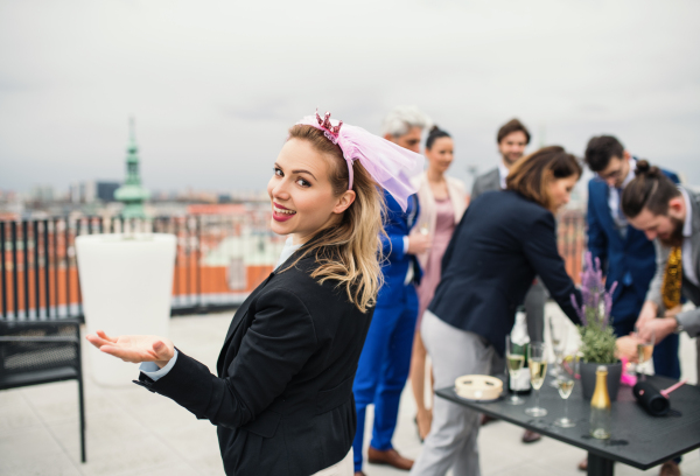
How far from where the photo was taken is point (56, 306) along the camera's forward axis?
19.2ft

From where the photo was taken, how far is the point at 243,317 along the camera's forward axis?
1.10m

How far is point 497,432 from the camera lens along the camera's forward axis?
3309mm

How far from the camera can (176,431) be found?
127 inches

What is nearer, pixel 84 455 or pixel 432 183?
pixel 84 455

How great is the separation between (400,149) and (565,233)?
7.92 metres

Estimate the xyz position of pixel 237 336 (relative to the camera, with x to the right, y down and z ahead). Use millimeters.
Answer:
(-241, 211, 1107)

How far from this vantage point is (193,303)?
268 inches

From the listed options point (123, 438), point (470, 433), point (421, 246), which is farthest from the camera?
point (123, 438)

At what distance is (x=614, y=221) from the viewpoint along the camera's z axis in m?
3.22

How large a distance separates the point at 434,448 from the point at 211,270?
224 inches

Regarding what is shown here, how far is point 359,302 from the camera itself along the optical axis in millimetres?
1151

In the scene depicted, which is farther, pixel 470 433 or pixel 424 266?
pixel 424 266

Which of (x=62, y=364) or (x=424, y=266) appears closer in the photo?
(x=62, y=364)

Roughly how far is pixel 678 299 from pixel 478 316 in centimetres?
107

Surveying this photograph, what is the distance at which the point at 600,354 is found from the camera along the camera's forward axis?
191cm

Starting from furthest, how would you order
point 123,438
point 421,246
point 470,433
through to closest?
point 123,438 → point 421,246 → point 470,433

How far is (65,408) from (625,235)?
12.6ft

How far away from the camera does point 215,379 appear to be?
0.98 metres

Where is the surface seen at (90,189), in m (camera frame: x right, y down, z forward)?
(-4.62, -0.86, 9.22)

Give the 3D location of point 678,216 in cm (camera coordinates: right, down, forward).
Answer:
(143, -9, 226)

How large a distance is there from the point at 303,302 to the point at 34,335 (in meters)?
2.39

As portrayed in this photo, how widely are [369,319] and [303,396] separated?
25 centimetres
